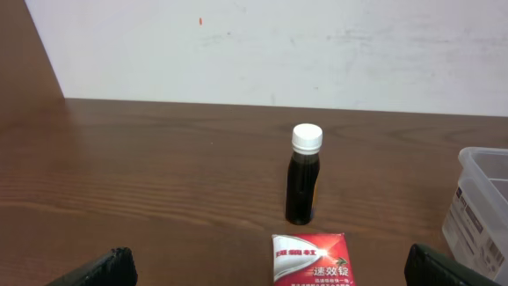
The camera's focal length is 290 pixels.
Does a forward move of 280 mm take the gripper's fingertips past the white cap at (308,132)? yep
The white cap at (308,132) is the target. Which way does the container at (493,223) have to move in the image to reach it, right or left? left
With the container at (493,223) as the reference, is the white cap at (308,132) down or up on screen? up
